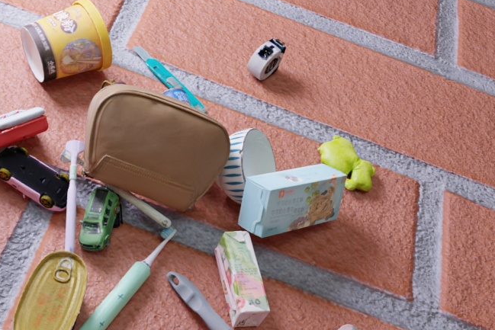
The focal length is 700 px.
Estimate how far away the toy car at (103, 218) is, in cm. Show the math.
Opposite edges: (109, 189), (92, 251)
True span across the line of sight ≈ 9.0 cm
Apparent span = √((109 − 92)² + (251 − 189)²) = 64 px
Distance from the camera = focal length × true span / apparent span = 700 × 9.0 / 64 = 98.4 cm
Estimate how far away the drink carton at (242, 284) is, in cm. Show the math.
Opposite edges: (230, 231), (253, 326)
True span across the line of sight ≈ 13.4 cm
Apparent span = √((253 − 230)² + (326 − 231)²) = 98 px
Distance from the camera = focal length × true span / apparent span = 700 × 13.4 / 98 = 95.7 cm
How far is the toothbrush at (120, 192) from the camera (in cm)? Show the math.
Opposite edges: (61, 152), (169, 226)
True span across the line of sight ≈ 18.8 cm
Apparent span = √((169 − 61)² + (226 − 152)²) = 131 px
Distance from the camera = focal length × true span / apparent span = 700 × 18.8 / 131 = 100.5 cm
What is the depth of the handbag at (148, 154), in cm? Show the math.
Opposite edges: (87, 115), (224, 167)
True span across the line of sight ≈ 20.7 cm
Apparent span = √((224 − 87)² + (167 − 115)²) = 147 px
Distance from the camera = focal length × true span / apparent span = 700 × 20.7 / 147 = 98.6 cm
